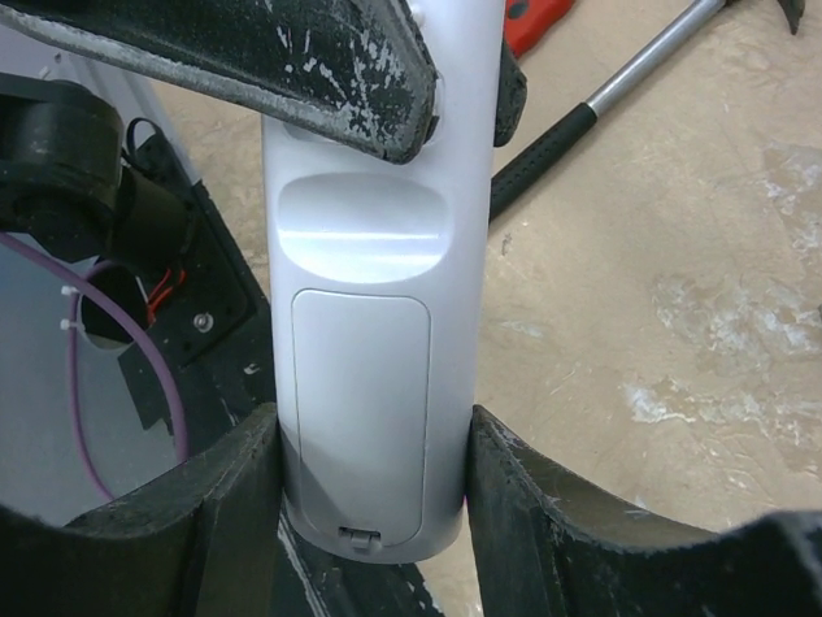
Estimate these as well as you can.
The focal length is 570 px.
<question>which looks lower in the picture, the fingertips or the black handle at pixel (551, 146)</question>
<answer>The fingertips are lower in the picture.</answer>
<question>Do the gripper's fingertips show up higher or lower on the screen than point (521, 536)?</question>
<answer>In the image, the gripper's fingertips appear higher than point (521, 536).</answer>
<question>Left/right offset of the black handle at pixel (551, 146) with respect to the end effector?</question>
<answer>The sideways correction needed to align the end effector with the black handle at pixel (551, 146) is 9.3 centimetres right.</answer>
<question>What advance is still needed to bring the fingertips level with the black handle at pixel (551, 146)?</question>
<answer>In the gripper's forward direction, the gap from the tips to the black handle at pixel (551, 146) measures 19.4 centimetres.</answer>
